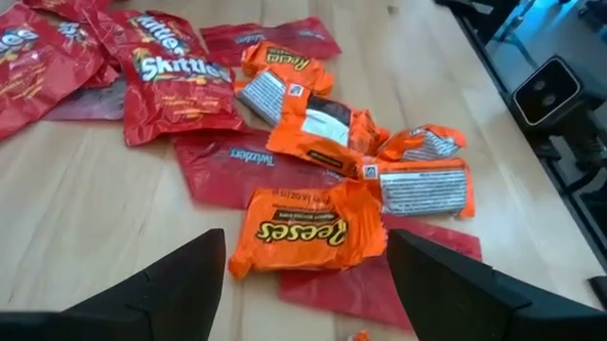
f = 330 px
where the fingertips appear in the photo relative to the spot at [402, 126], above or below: Below.
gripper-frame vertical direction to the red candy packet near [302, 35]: Up.
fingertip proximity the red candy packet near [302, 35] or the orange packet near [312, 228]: The orange packet.
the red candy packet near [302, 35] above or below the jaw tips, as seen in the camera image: Above.
